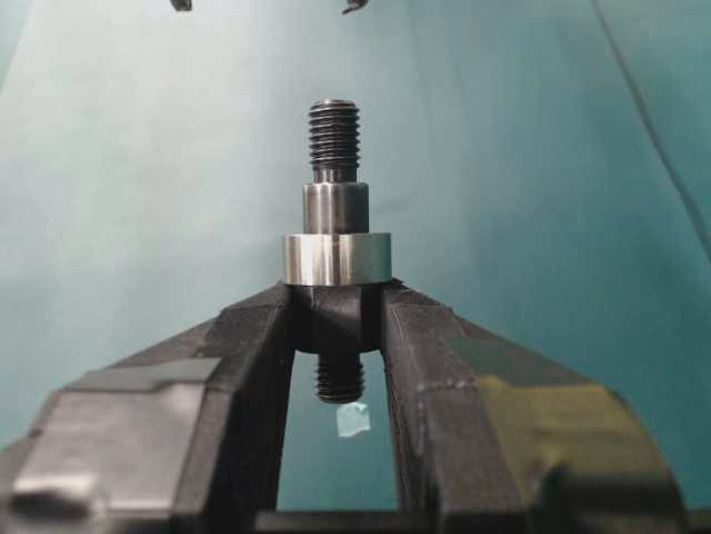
How much distance separates the camera from pixel (266, 251)? (in inches)
approximately 12.3 inches

whether pixel (450, 482) is farther from the viewer than pixel (609, 376)
no

How far does pixel (662, 285) lie from the point of view of this shot? (in inches)
approximately 11.2 inches

Using depth, how far is pixel (477, 235) from pixel (450, 482)? (in inches)
approximately 9.4 inches

How far back from the lens is pixel (477, 235)? (in inches)
approximately 12.1 inches

How far away from the viewer does pixel (40, 477) sit? (in inches)
approximately 3.1 inches

Give the depth of pixel (166, 132) relative to the camera. (in inches)
approximately 14.3 inches

How far is it from pixel (40, 477) over to pixel (266, 251)? (in inches)
approximately 9.3 inches

